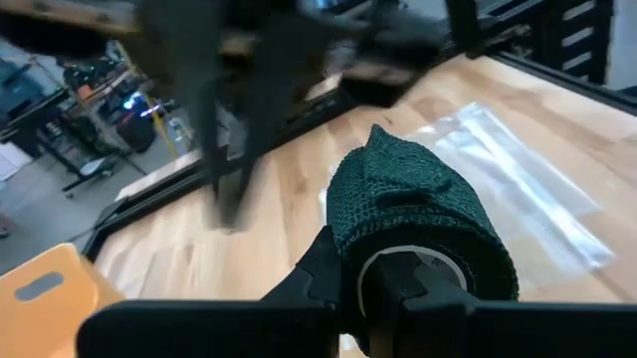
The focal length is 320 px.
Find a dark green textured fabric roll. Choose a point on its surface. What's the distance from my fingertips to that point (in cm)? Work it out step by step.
Where the fingertips would meet: pixel (350, 238), depth ≈ 11.0 cm
Dark green textured fabric roll: pixel (403, 203), depth ≈ 9.2 cm
Forward = object depth − fingertip depth = 9.2 − 11.0 = -1.8 cm
Right of the fingertips ≈ 1.3 cm
Down from the fingertips ≈ -1.3 cm
Straight-line distance = √(forward² + right² + down²) = √((-1.8)² + 1.3² + (-1.3)²) = 2.6 cm
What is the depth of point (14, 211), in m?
3.76
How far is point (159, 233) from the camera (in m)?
0.52
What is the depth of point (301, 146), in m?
0.52
